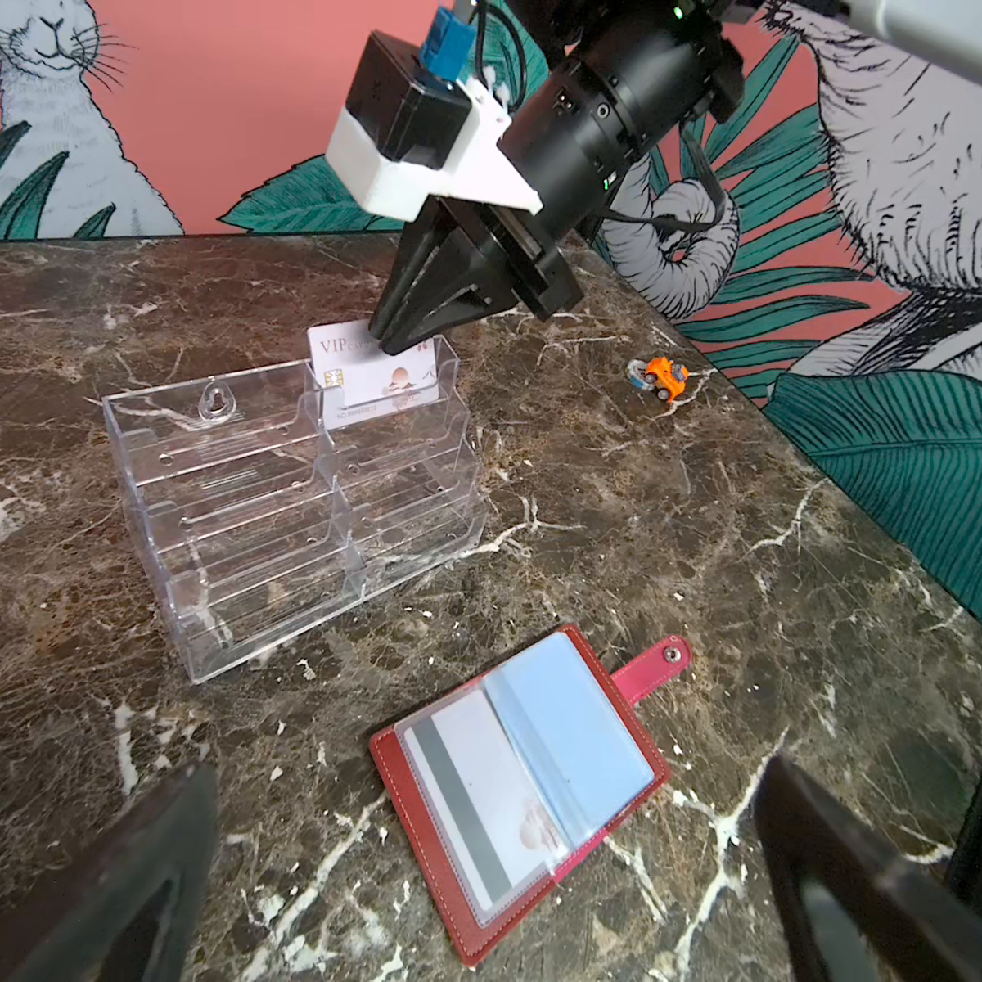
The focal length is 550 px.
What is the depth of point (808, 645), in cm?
45.5
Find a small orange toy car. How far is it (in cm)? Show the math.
Pixel: (657, 376)
Edges: (628, 363), (685, 388)
Apparent span = sqrt((685 - 628)^2 + (388 - 363)^2) = 62 px
Real span ≈ 6.7 cm
Depth = focal length * real span / apparent span = 550 * 6.7 / 62 = 59.4 cm
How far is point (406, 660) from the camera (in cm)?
33.2
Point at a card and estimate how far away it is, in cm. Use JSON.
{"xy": [374, 383], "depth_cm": 34.2}
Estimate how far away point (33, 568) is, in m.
0.293
